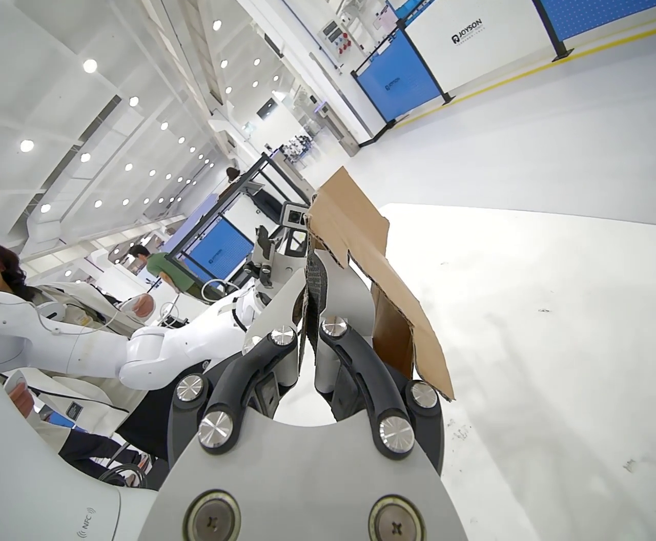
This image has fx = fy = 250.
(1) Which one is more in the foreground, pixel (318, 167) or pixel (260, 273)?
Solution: pixel (260, 273)
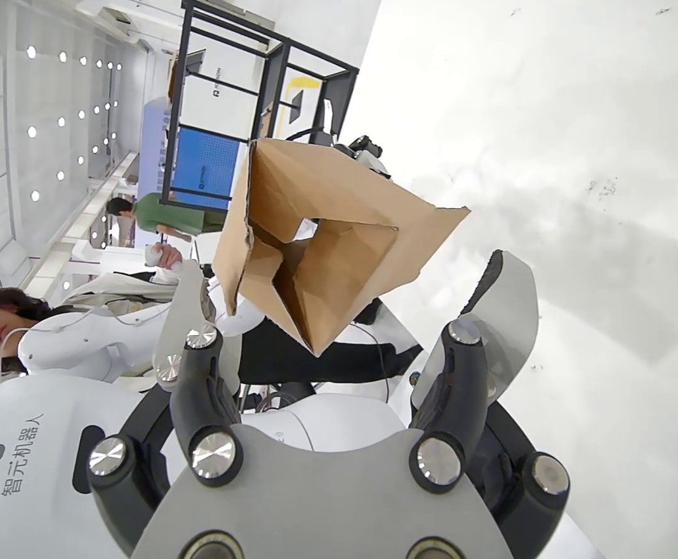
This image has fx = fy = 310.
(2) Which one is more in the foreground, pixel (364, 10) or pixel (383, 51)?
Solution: pixel (383, 51)
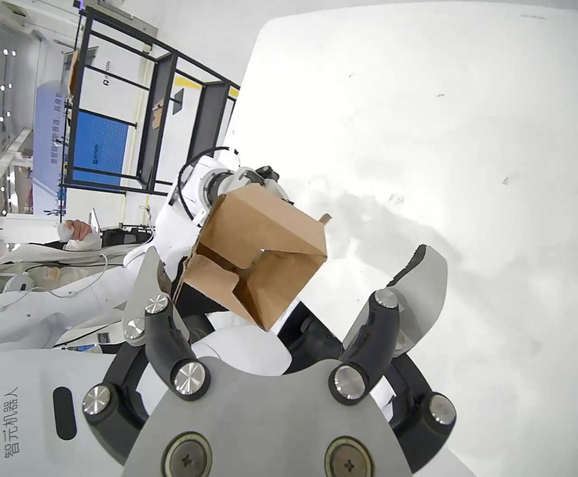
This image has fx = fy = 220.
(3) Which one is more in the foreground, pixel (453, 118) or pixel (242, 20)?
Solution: pixel (453, 118)
